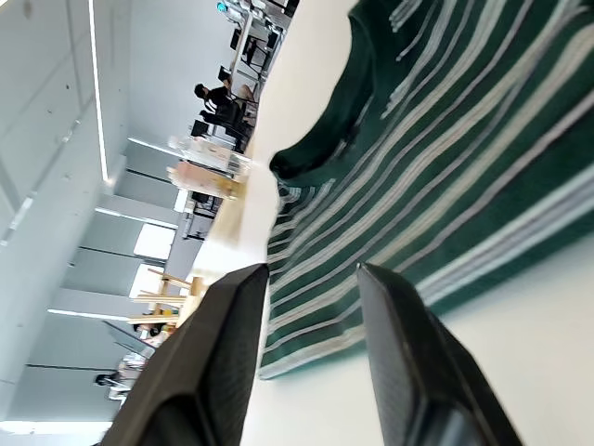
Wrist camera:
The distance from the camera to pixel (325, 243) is 24.9 centimetres.
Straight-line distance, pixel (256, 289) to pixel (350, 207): 16.4 centimetres.
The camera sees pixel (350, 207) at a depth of 23.4 centimetres.
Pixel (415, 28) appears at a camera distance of 22.3 centimetres.
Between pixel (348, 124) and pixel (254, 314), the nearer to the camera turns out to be pixel (254, 314).
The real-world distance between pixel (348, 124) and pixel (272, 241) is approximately 17.0 centimetres.
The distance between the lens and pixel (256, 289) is 8.6 centimetres.
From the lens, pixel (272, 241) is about 36.9 centimetres away.
